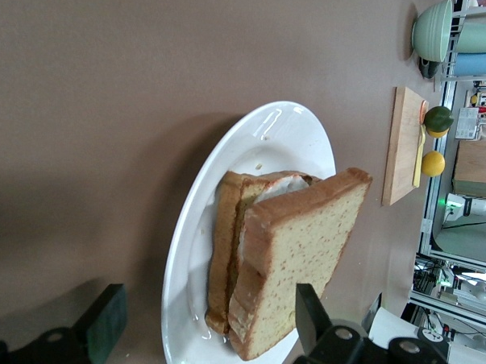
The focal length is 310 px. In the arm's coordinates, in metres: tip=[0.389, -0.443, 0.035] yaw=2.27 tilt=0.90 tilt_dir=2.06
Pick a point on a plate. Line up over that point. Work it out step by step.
Plate: pixel (280, 136)
Spot straight below the gripper: (163, 267)
Gap right in the image ≈ 0.103 m
Gap up in the image ≈ 0.069 m
Image right, in the arm's axes = (cos(yaw), sin(yaw)) = (cos(2.27), sin(2.27)) = (-0.644, 0.765)
Image up, in the arm's axes = (-sin(yaw), cos(yaw)) = (-0.765, -0.644)
Move = gap right × image right + gap up × image up = 0.103 × (-0.644, 0.765) + 0.069 × (-0.765, -0.644) = (-0.119, 0.034) m
Goal = tip + move = (0.389, -0.443) + (-0.119, 0.034) = (0.270, -0.409) m
Distance to move = √((-0.119)² + 0.034²) = 0.124 m
Lined up before moving (within 0.02 m)? 0.124 ≥ 0.02, so no
